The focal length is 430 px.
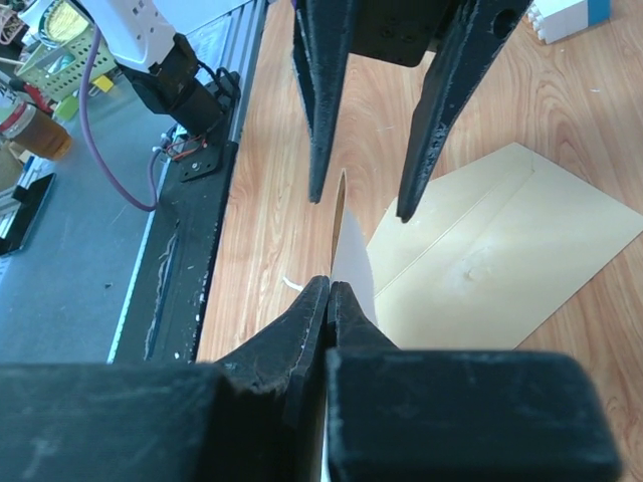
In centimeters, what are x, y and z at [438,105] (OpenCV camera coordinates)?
(4.3, -4.9, 15.4)

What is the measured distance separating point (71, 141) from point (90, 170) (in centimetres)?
16.4

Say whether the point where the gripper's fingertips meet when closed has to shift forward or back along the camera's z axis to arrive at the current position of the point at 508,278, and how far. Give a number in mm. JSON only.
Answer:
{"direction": "forward", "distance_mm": 173}

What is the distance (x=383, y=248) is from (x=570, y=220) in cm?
15.5

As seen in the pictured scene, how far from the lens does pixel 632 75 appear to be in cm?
34.8

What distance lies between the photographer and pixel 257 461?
0.05 meters

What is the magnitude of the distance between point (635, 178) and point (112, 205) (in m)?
0.67

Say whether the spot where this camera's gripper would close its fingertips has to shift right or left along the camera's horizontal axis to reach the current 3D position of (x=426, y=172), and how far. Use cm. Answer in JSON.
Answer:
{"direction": "right", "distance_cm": 3.7}

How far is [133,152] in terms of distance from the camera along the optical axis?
73.5 centimetres

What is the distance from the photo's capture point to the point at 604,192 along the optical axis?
1.037ft

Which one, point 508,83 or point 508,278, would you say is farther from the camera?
point 508,83

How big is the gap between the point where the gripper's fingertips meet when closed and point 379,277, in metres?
0.24

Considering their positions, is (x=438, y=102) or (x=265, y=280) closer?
(x=438, y=102)

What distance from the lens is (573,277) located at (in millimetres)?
299

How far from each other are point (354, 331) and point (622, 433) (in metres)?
0.25

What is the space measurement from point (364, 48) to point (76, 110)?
3.124 ft

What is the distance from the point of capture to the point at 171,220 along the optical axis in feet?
1.90

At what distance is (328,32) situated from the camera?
145mm

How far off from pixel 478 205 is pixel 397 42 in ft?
0.69

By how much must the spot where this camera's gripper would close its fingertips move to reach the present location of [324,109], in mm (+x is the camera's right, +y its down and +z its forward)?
(-2, -65, 6)

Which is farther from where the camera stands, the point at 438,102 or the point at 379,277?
the point at 379,277

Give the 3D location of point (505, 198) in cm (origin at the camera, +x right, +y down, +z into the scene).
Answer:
(15.6, -3.6, 35.5)

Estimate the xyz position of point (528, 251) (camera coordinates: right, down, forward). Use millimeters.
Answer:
(161, 8, 324)

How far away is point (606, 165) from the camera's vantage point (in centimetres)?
32.5

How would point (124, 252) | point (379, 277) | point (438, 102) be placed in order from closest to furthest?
1. point (438, 102)
2. point (379, 277)
3. point (124, 252)

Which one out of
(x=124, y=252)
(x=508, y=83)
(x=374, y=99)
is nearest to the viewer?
(x=508, y=83)

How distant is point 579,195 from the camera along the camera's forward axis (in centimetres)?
32.5
